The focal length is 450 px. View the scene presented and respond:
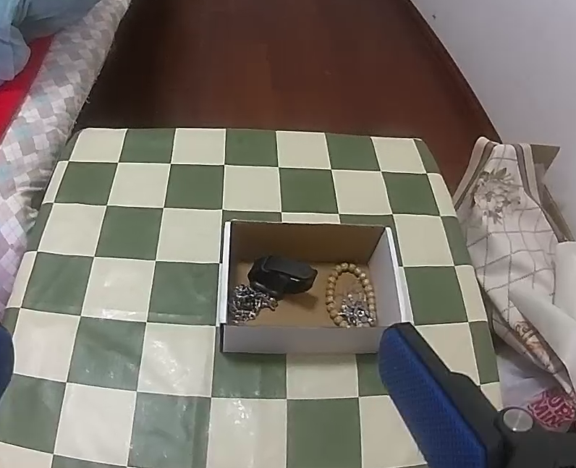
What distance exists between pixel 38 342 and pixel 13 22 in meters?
0.496

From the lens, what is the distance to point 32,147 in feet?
1.923

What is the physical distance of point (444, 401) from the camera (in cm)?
8.8

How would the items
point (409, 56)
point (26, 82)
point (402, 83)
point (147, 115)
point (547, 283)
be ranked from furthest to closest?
point (409, 56) → point (402, 83) → point (147, 115) → point (547, 283) → point (26, 82)

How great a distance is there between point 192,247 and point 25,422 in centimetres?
28.2

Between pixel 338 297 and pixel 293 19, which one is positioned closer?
pixel 338 297

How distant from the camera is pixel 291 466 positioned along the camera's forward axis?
39.3 cm

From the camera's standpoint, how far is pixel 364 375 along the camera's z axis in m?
0.459

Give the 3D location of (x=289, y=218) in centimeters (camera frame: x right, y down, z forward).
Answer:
(0.2, -2.0, 57.0)

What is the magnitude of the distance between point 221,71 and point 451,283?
1.246 m

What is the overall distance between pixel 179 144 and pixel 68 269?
25.1 centimetres

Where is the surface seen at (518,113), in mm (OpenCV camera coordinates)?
(738, -348, 1218)

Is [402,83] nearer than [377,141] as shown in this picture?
No

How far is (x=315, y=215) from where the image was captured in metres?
0.578

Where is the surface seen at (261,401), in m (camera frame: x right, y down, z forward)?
(-0.021, 0.170, 0.428)

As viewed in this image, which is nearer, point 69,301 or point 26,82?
point 69,301

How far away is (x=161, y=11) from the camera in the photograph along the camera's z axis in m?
1.759

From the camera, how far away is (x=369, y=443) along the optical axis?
41.5 centimetres

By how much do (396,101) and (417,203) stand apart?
1026mm

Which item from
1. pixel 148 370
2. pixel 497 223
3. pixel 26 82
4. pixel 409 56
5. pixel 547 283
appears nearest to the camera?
pixel 148 370

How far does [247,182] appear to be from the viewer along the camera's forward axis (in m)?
0.597

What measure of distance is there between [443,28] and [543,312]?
1341mm

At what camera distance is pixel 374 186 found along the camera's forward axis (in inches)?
24.49
